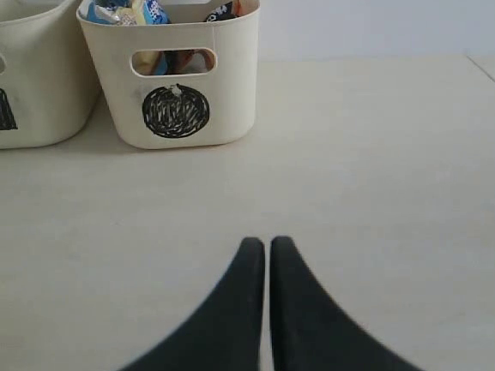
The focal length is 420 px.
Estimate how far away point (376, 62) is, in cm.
66.7
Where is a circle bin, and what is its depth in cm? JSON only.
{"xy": [204, 109], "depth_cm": 43.6}
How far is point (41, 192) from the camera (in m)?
0.410
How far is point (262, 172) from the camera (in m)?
0.435
